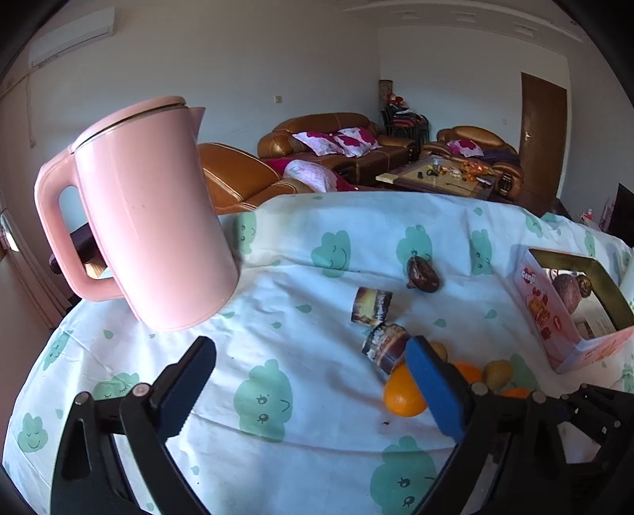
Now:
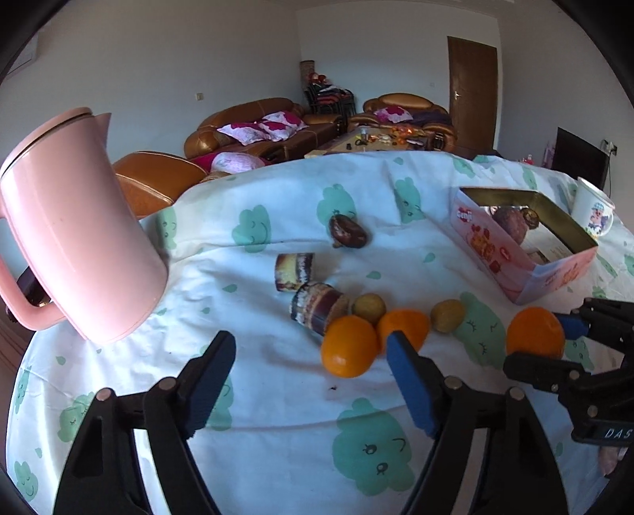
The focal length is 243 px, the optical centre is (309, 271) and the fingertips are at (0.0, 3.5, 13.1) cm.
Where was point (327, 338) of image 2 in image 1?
[393, 377]
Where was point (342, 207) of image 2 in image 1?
[420, 249]
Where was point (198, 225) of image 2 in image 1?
[278, 237]
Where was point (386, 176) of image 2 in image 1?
[465, 225]
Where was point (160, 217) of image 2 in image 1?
[239, 219]
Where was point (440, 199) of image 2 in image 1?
[508, 256]
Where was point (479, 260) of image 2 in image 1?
[533, 324]
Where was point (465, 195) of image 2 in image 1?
[532, 256]
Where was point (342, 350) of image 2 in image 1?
[406, 392]
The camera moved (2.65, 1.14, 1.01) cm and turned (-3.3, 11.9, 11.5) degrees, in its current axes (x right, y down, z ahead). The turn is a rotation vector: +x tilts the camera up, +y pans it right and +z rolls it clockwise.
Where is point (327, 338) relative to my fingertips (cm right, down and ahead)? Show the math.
Same point in image 1: (393, 377)
Lens distortion: too large to triangulate
Depth ≈ 14.3 cm
Right of the camera ≈ 1.1 cm
Down from the camera ≈ 4.1 cm
From the fingertips = (right, down, depth) - fingertips = (1.1, 4.1, 14.3) - (0.0, 3.5, 13.1) = (1.1, 0.6, 1.2) cm
If I closed now, would that point be between the fingertips? maybe
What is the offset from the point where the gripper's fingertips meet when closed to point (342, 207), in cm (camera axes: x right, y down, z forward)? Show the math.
Same point in image 1: (420, 249)
Lens distortion: too large to triangulate
Depth ≈ 26.7 cm
Right of the camera ≈ 3.7 cm
Down from the camera ≈ -7.2 cm
From the fingertips = (right, down, depth) - fingertips = (3.7, -7.2, 26.7) - (0.0, 3.5, 13.1) = (3.7, -10.7, 13.6) cm
If I closed now, would that point be between the fingertips? no
